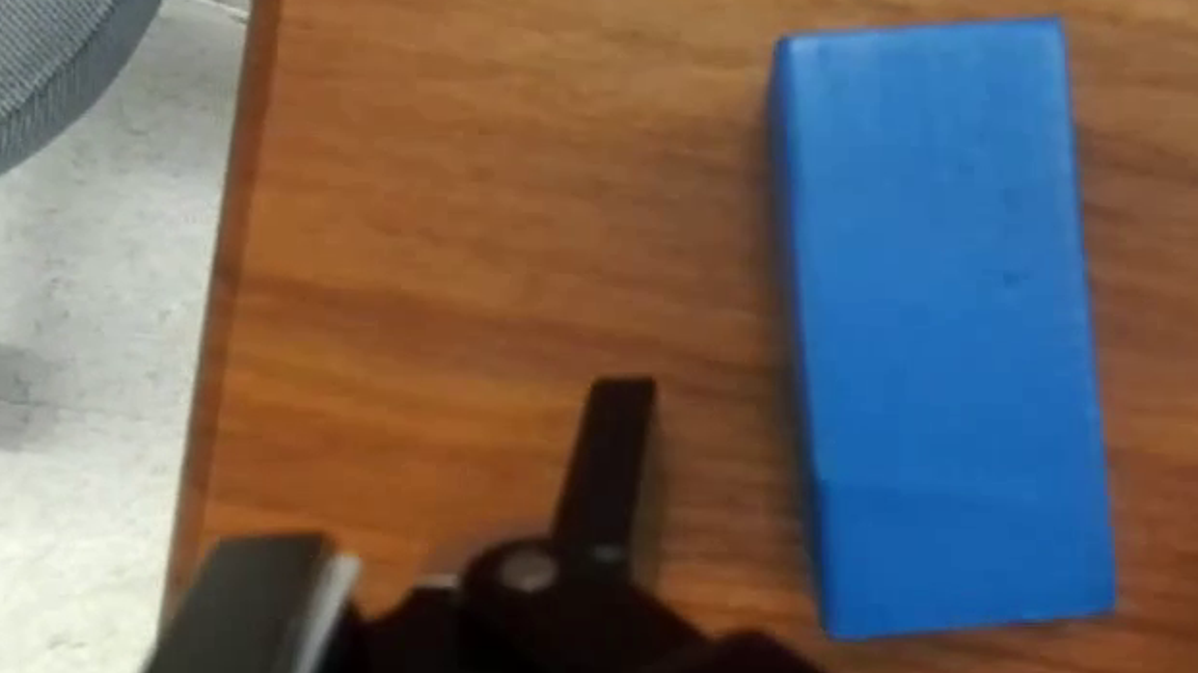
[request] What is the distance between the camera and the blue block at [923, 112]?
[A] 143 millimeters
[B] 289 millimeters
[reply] [A] 143 millimeters
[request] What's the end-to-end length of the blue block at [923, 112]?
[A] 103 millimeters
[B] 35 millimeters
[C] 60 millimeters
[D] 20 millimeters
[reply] [C] 60 millimeters
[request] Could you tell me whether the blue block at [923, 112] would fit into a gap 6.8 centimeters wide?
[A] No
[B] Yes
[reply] [B] Yes
